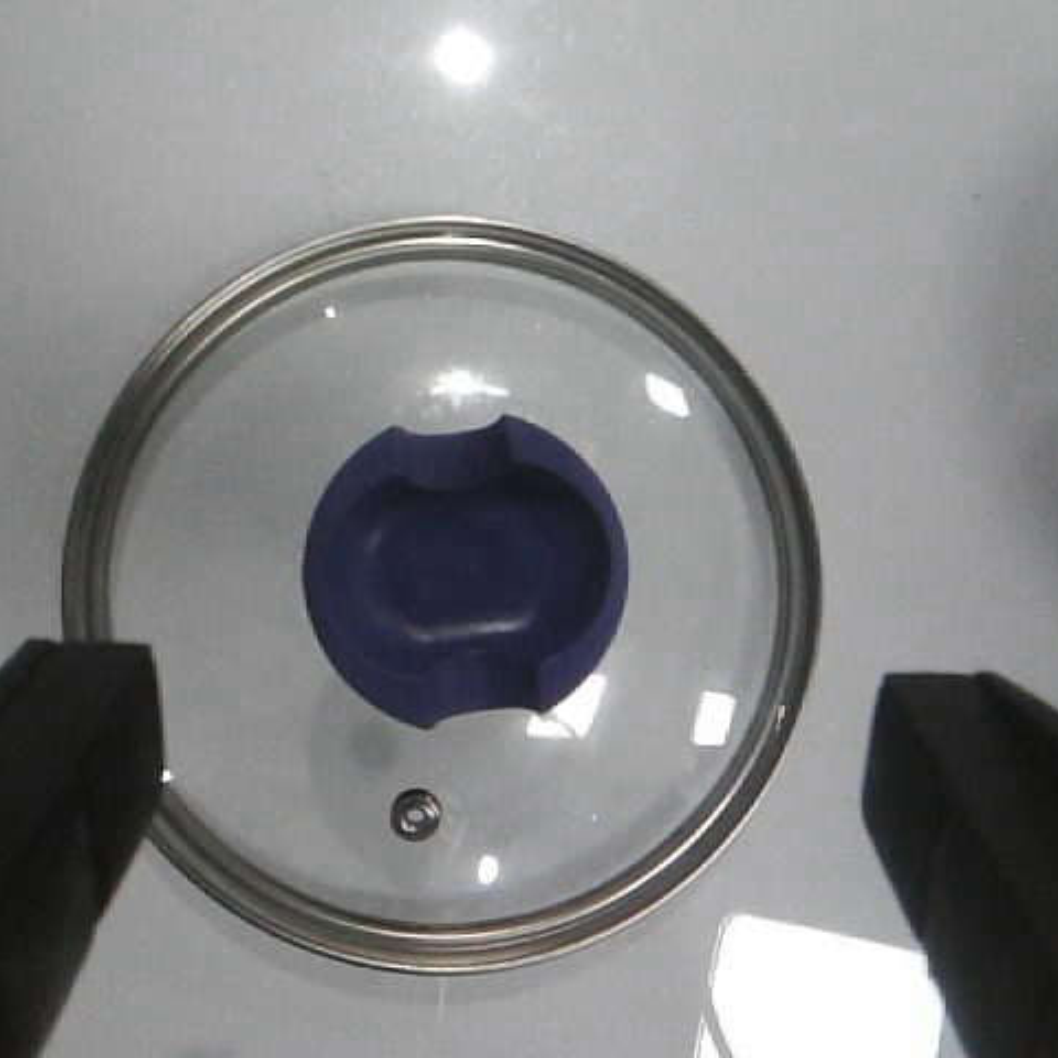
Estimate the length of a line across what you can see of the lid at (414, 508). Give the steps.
Real size ≈ 17.4 cm
Edges: (304, 248), (596, 936)
Size in pixels = √((596 - 304)² + (936 - 248)²) = 747 px
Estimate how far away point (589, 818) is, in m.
0.252
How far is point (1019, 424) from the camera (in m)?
0.274
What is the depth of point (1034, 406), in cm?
27.5
